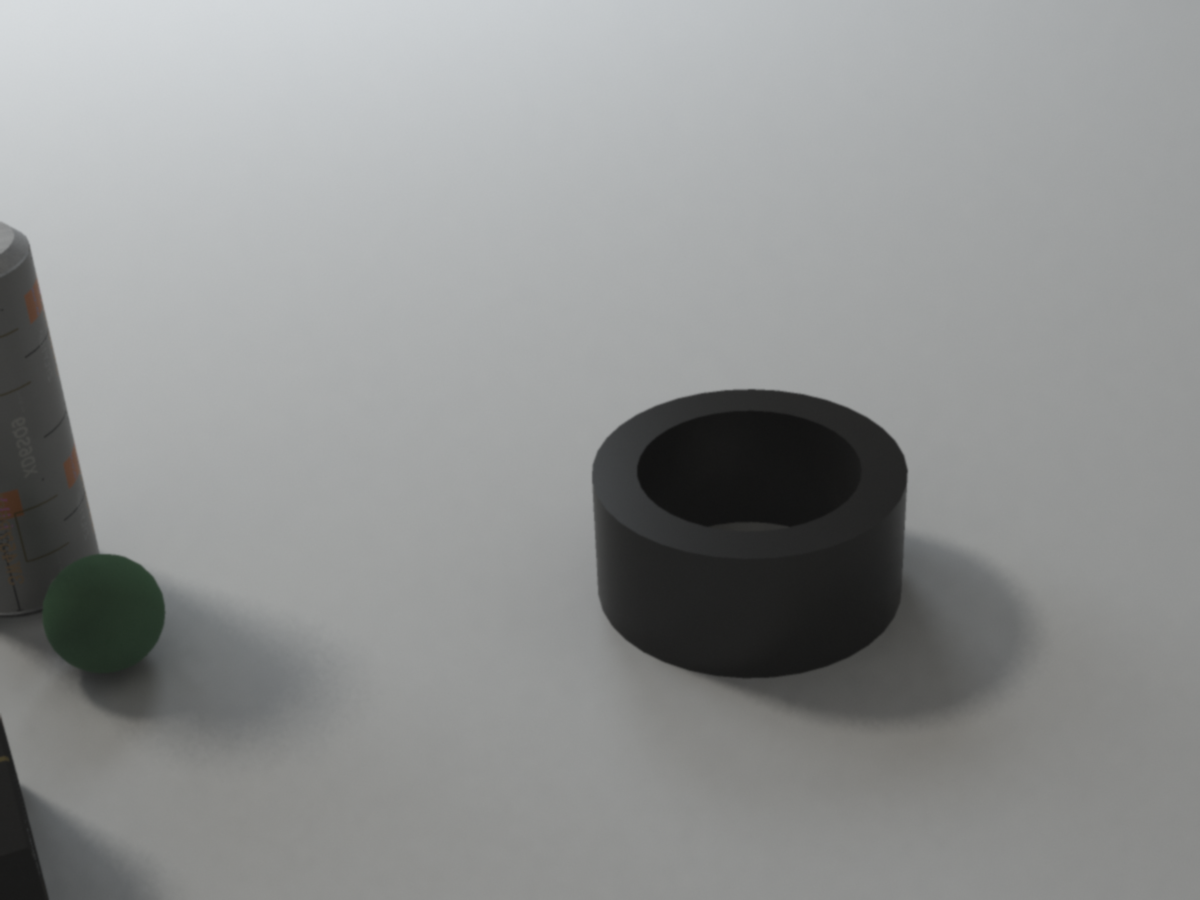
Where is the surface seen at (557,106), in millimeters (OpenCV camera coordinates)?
(-24, -194, 1047)

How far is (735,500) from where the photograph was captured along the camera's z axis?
0.679 meters

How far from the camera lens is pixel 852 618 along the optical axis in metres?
0.606

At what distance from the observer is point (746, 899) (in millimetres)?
524

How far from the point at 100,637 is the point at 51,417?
80mm

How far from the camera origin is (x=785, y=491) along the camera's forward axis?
673 mm

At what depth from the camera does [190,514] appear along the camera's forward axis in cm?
70.5

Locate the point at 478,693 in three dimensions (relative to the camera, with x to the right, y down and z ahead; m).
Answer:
(-0.040, 0.080, 0.607)

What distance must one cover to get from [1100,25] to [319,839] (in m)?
0.784

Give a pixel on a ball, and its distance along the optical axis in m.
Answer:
[103,613], 0.600 m

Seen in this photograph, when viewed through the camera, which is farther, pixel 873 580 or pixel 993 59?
pixel 993 59

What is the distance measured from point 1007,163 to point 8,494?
54.9 centimetres

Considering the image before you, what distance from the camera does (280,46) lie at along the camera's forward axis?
115.3 cm

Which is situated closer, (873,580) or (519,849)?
(519,849)

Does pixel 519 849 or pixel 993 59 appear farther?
pixel 993 59

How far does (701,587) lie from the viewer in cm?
59.2

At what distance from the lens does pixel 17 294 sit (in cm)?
60.0

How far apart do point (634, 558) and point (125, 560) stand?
17.0cm
